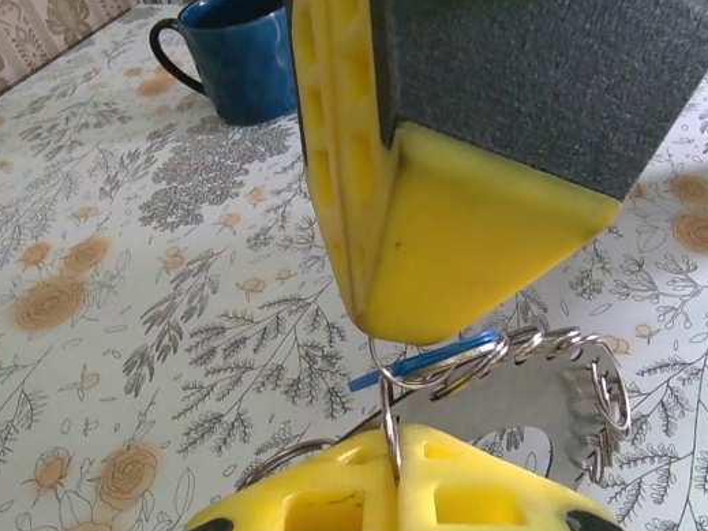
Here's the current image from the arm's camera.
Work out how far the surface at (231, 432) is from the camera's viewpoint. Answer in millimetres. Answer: about 257 millimetres
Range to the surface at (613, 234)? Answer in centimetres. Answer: about 30.7 centimetres
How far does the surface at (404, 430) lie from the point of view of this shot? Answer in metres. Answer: about 0.088 metres
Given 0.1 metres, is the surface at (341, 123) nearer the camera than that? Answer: yes
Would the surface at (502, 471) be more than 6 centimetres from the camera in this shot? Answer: yes
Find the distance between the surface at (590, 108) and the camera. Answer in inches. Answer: about 2.6 inches
